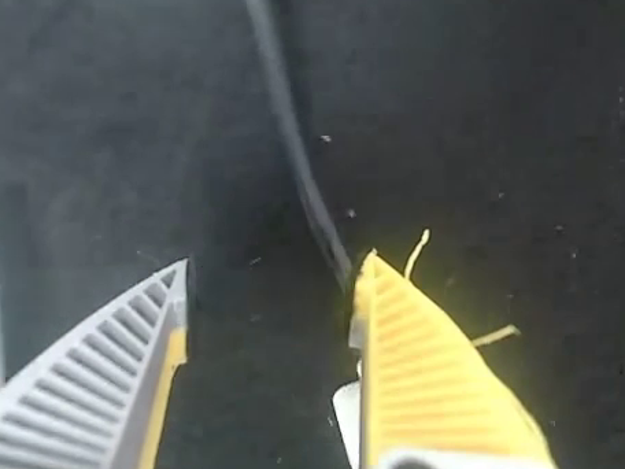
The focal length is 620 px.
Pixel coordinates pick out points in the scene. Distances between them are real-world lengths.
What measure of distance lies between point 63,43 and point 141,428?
68 mm

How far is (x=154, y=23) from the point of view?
11.0cm

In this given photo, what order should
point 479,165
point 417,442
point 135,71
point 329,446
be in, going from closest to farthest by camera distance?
point 417,442
point 135,71
point 479,165
point 329,446

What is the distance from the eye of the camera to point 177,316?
0.110 m

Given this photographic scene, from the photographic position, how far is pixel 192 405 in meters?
0.145

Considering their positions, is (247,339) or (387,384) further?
(247,339)

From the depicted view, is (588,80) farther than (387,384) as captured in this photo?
Yes

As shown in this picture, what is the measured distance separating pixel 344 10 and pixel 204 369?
8.3 centimetres

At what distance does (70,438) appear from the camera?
82mm

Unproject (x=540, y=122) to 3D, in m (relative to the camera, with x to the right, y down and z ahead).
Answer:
(0.046, -0.023, 0.131)

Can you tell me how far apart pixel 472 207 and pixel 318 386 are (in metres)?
0.054

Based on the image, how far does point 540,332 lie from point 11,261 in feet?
0.391

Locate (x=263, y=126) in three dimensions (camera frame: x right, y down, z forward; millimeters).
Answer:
(-10, -21, 121)

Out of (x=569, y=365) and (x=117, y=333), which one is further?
(x=569, y=365)

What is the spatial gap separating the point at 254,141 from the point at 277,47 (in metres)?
0.019

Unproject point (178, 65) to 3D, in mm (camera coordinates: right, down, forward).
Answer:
(-25, -32, 114)

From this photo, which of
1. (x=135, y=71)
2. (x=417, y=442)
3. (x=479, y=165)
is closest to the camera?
(x=417, y=442)

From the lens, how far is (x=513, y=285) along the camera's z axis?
0.481 feet

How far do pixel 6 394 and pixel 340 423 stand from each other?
0.280ft

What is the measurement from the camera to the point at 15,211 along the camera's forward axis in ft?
0.393

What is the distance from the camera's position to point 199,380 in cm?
14.3

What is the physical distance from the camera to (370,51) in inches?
4.69

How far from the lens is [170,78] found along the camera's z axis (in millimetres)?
114
